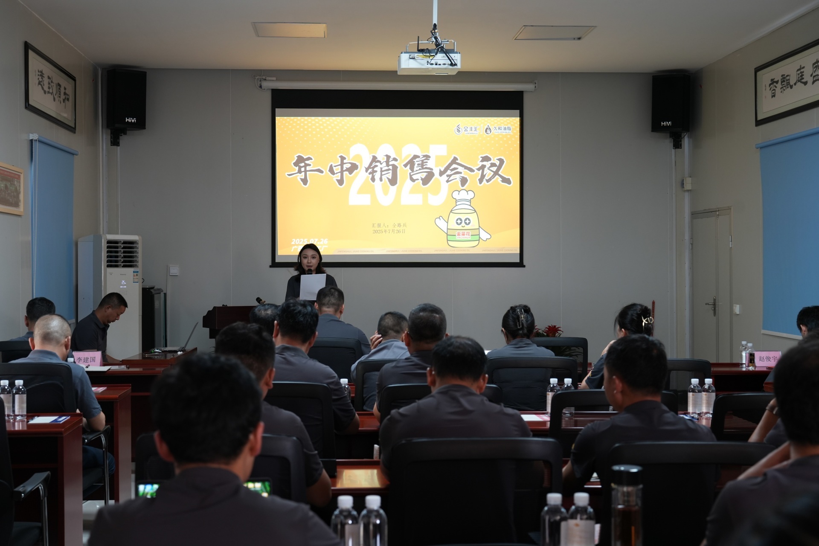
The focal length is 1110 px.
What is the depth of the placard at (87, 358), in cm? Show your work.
Edge pixels: (74, 358), (102, 358)
True size ≈ 19.6 cm
Size in the image = 102 − 74 = 28 px
Distance from the camera = focal length × true size ÷ size in the image = 1110 × 19.6 ÷ 28 = 777.0 cm
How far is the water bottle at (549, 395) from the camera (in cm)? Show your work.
Edge pixels: (557, 378), (546, 411)
True size ≈ 16.3 cm
Size in the image = √((557 − 546)² + (411 − 378)²) = 35 px
Distance from the camera = focal length × true size ÷ size in the image = 1110 × 16.3 ÷ 35 = 516.9 cm
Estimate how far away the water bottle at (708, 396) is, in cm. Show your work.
Edge pixels: (709, 378), (708, 412)
True size ≈ 16.3 cm
Size in the image = √((709 − 708)² + (412 − 378)²) = 34 px
Distance from the camera = focal length × true size ÷ size in the image = 1110 × 16.3 ÷ 34 = 532.1 cm
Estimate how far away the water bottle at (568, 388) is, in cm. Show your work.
Edge pixels: (569, 378), (566, 416)
True size ≈ 17.8 cm
Size in the image = √((569 − 566)² + (416 − 378)²) = 38 px
Distance from the camera = focal length × true size ÷ size in the image = 1110 × 17.8 ÷ 38 = 519.9 cm
